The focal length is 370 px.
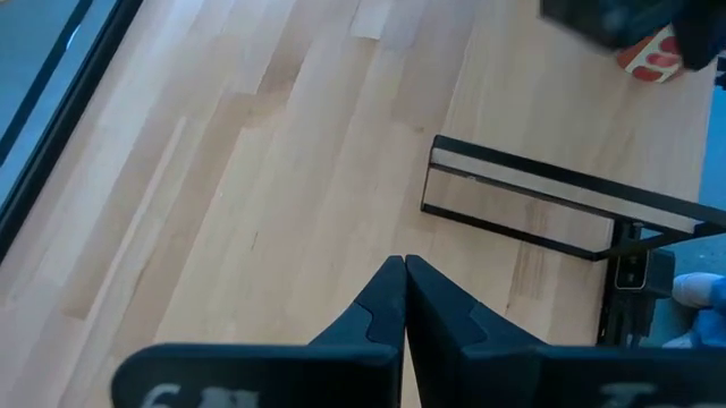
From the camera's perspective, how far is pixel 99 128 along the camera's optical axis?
1.680 ft

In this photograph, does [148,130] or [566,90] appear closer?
[566,90]

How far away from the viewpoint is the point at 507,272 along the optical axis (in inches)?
16.25

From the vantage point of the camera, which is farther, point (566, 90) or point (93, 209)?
point (93, 209)

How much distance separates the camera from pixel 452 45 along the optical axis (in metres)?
0.498

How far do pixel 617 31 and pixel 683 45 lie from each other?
103 mm

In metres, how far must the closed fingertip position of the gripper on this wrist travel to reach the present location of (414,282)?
0.023

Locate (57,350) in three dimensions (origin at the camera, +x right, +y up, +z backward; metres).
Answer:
(-0.370, -0.171, -0.434)

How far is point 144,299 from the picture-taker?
1.449 feet

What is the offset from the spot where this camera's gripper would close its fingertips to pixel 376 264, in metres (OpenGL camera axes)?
(0.001, -0.047, -0.318)

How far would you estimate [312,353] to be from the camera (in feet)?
0.114

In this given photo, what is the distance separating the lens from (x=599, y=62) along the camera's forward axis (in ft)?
1.014

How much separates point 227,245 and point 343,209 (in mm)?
149

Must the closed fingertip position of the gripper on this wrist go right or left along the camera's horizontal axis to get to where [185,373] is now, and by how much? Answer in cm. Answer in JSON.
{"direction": "left", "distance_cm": 2.8}

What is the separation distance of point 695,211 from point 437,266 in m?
0.237

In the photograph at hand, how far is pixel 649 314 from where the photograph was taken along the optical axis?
1.156 ft

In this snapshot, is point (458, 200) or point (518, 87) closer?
point (518, 87)

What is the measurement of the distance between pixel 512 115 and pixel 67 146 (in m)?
0.578

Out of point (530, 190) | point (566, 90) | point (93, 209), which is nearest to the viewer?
point (530, 190)

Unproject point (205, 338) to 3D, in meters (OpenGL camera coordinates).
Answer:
(-0.186, -0.151, -0.423)

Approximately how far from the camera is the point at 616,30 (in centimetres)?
15.8

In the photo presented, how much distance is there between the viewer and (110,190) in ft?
1.591

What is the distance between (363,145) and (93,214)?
36.6 cm

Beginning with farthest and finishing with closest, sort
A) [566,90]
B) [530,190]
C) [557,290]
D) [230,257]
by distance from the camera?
[230,257]
[557,290]
[566,90]
[530,190]

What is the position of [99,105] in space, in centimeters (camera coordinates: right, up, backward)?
(-38.5, 14.7, -52.3)

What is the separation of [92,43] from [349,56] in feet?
1.273

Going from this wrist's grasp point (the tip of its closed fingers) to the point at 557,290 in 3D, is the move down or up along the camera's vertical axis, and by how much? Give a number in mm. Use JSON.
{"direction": "down", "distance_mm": 73}
